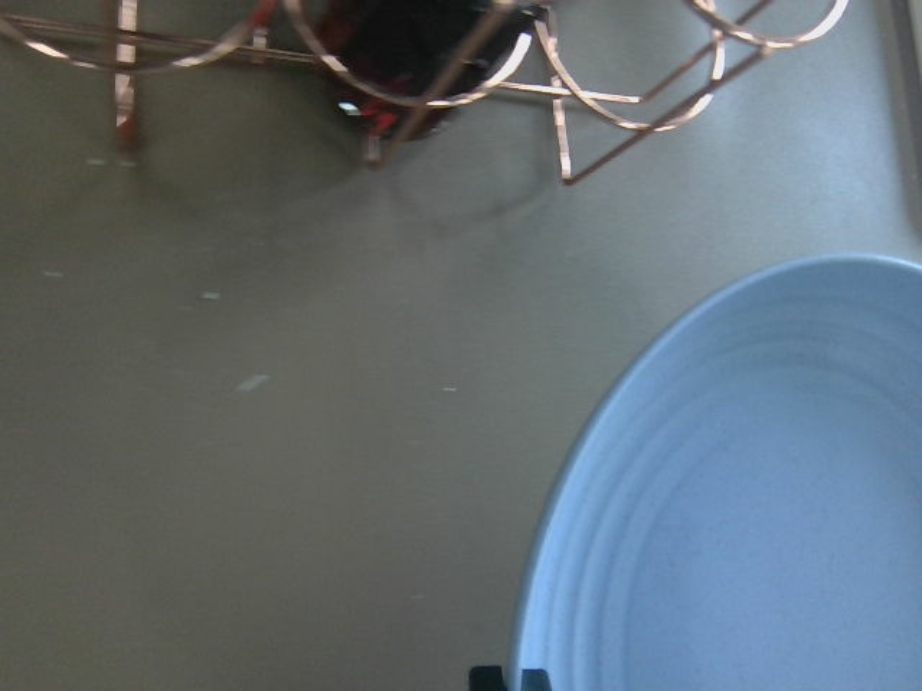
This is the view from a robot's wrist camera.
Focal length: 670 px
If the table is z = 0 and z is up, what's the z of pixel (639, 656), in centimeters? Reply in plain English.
Measured up from the table, pixel (639, 656) is at 7.8 cm.
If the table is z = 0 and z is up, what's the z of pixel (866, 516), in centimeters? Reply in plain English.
Relative to the table, the height of pixel (866, 516) is 9.0 cm.
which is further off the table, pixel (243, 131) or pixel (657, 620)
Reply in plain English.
Of pixel (243, 131) and pixel (657, 620), pixel (657, 620) is higher.
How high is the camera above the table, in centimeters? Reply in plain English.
The camera is 23.2 cm above the table.
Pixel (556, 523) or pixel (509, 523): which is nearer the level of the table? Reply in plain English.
Of pixel (556, 523) and pixel (509, 523), pixel (509, 523) is lower.
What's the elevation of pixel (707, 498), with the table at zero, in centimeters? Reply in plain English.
Measured up from the table, pixel (707, 498) is at 8.2 cm.
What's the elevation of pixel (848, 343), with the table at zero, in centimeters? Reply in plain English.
Relative to the table, the height of pixel (848, 343) is 9.8 cm.
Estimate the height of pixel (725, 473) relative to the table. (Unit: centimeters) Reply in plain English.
Pixel (725, 473) is 8.4 cm above the table.
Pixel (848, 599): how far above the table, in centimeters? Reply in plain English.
Measured up from the table, pixel (848, 599) is at 8.9 cm.
